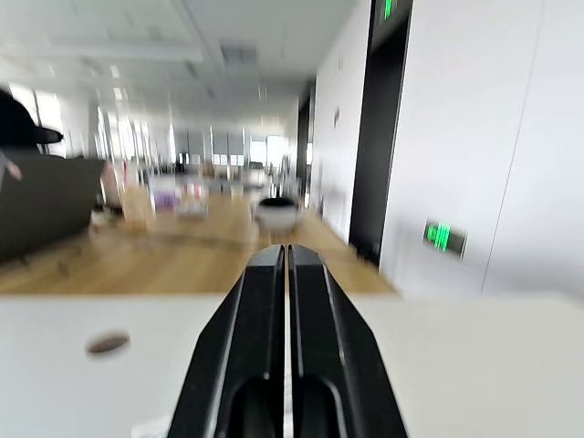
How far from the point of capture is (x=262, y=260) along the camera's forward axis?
0.084 meters

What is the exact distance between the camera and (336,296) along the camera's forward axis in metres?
0.069

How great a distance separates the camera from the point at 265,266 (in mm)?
80

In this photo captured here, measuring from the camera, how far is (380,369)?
57mm

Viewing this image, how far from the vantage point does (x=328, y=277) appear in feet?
0.243

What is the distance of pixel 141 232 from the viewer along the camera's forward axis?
1.023m

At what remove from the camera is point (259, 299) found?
6.8cm

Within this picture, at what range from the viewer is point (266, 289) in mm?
71
